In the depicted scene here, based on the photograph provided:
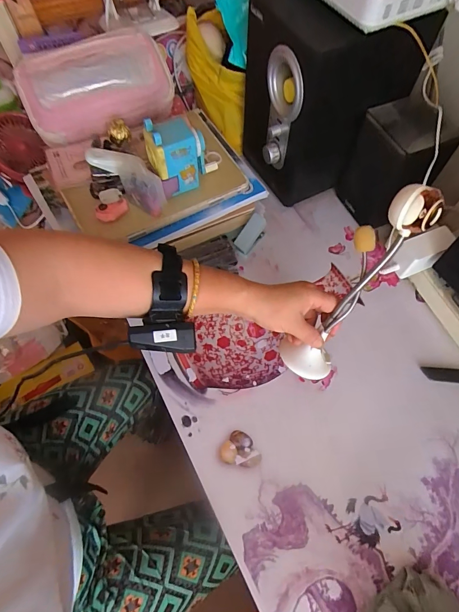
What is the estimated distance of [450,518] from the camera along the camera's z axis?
1.188 feet

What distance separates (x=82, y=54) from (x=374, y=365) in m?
0.590

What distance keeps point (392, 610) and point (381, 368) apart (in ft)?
0.881

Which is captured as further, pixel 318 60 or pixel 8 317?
pixel 318 60

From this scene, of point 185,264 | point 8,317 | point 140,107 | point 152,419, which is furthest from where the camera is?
point 152,419

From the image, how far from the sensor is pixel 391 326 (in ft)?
1.588

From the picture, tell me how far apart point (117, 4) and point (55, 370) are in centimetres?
83.2

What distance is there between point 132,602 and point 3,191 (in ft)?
2.753

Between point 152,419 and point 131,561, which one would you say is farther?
point 152,419

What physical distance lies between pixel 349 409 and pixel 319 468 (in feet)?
0.290

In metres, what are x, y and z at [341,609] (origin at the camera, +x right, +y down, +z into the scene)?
(0.121, 0.325, 0.324)

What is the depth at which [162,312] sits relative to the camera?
358 millimetres

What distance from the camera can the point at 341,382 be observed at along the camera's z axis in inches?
17.66

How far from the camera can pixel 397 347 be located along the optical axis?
46.4cm

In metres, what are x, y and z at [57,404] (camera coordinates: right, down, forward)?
(-0.305, 0.179, 0.593)

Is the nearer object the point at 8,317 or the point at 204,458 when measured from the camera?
the point at 8,317

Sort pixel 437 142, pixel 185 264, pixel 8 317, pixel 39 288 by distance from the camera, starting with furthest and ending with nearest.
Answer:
1. pixel 437 142
2. pixel 185 264
3. pixel 39 288
4. pixel 8 317

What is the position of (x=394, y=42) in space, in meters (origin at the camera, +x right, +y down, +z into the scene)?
(0.196, -0.306, 0.423)

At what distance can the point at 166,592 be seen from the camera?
0.455m

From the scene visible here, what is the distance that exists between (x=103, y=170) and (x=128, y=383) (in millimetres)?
394

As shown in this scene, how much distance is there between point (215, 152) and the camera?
52.7 cm

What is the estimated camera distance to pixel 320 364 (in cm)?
41.5

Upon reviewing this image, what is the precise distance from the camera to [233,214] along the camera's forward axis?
0.508 m
